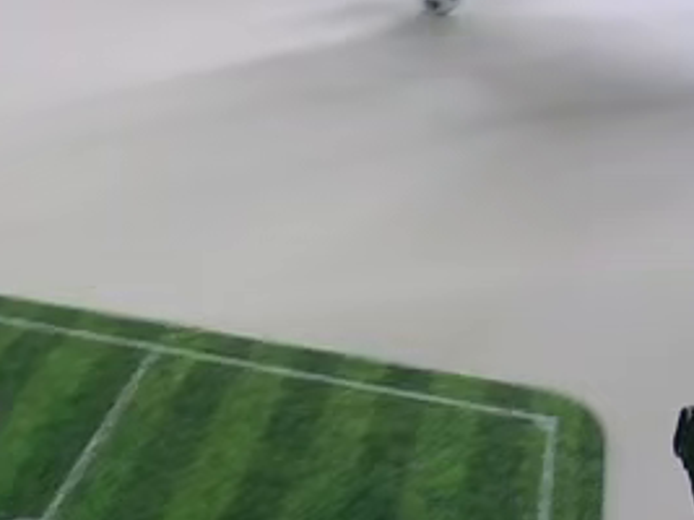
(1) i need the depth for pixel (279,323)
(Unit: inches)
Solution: 11.3 in
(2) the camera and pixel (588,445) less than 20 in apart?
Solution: Yes
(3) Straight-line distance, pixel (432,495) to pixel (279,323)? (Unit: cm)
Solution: 7.9 cm
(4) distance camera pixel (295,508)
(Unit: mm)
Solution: 222 mm
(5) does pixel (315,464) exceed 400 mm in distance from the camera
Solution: No
